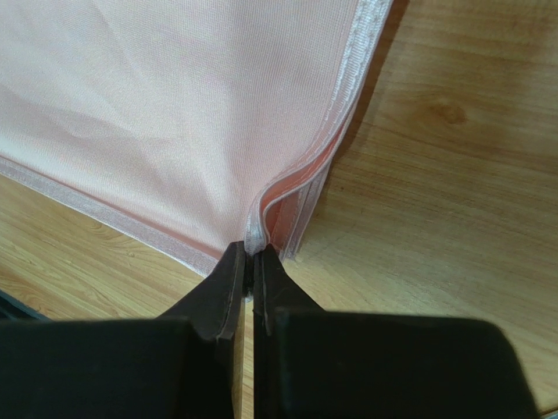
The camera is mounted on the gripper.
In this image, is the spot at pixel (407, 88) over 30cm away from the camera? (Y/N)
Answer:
N
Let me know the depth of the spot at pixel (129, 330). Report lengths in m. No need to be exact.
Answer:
0.03m
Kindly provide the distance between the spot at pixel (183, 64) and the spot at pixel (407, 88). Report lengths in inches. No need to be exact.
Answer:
3in
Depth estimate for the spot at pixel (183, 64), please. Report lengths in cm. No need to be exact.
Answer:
13cm
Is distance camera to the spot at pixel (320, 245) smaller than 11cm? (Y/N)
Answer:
N
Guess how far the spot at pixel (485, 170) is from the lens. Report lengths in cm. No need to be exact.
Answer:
11cm
